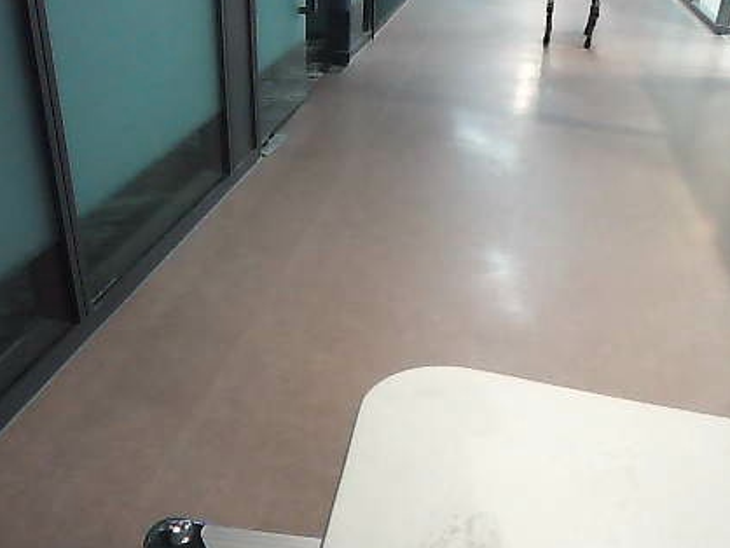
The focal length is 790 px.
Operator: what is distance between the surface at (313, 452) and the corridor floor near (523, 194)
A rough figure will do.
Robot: approx. 1.6 m
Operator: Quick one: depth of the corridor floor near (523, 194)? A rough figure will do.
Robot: approx. 2.8 m
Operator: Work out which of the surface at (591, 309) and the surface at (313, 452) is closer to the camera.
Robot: the surface at (313, 452)
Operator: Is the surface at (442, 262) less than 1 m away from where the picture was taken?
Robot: nope
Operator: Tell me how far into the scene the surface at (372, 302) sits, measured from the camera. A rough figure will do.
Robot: approx. 2.1 m
